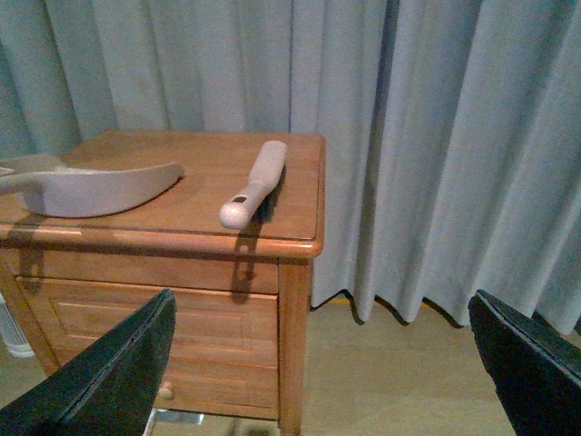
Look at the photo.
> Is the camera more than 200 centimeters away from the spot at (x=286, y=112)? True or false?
False
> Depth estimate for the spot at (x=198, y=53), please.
71.7 centimeters or so.
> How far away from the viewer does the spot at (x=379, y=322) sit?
106.1 centimeters from the camera.
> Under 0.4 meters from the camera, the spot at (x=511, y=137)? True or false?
False
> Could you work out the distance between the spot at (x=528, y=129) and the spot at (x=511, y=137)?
Straight line: 4.1 centimeters.
